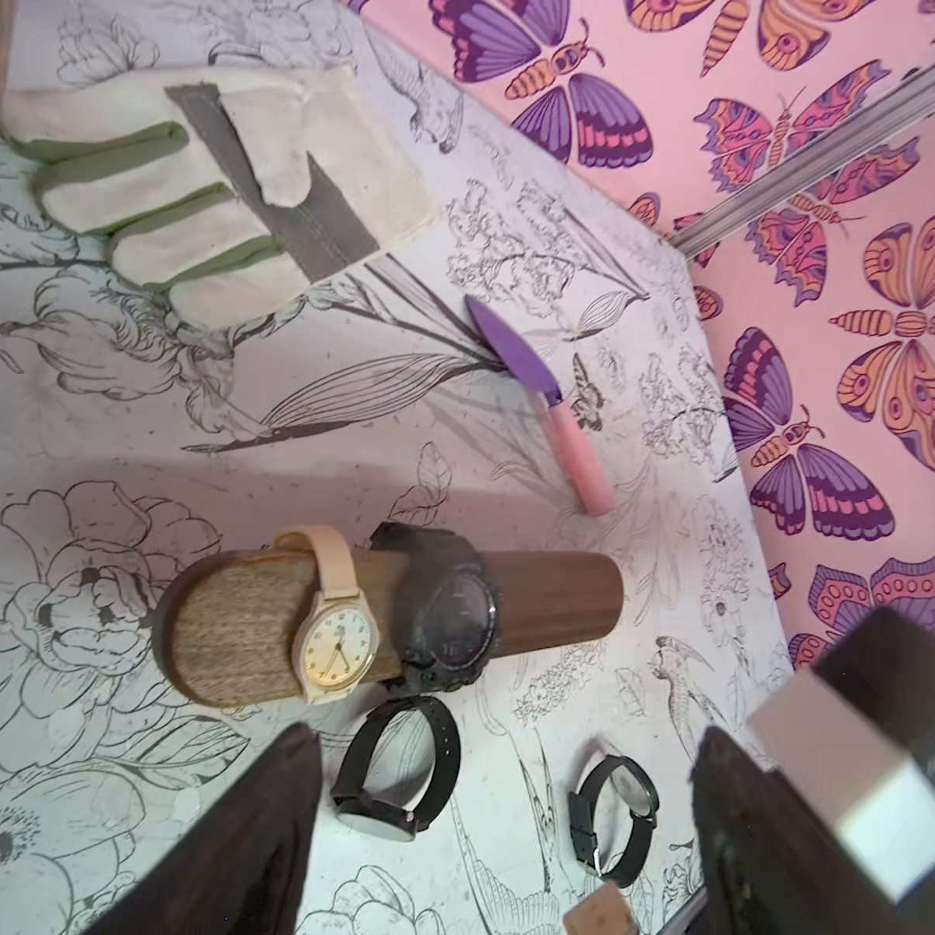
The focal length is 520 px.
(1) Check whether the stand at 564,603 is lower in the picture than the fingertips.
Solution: No.
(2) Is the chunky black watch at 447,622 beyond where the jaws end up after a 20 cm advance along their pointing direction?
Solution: no
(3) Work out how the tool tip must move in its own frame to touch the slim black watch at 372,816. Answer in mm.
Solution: Using the gripper's own axes, the move from the fingertips to the slim black watch at 372,816 is 63 mm left, 157 mm down and 82 mm forward.
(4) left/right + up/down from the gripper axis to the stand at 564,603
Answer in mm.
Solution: To center the stand at 564,603 on the tool axis, the gripper moves 31 mm right and 116 mm down.
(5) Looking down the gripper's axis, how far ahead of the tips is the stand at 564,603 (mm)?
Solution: 169 mm along the approach axis.
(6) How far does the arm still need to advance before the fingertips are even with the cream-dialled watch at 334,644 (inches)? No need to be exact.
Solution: Around 3 in to go.
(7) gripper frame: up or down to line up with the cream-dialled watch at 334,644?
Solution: Move the gripper down.
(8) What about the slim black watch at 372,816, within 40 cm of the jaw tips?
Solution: yes
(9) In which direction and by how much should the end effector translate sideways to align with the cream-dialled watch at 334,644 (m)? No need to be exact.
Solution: Probably 0.07 m left.
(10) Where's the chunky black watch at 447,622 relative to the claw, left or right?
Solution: Hmm, left.
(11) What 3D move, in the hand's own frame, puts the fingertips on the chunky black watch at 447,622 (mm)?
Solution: Move the gripper 26 mm left, 69 mm down and 105 mm forward.
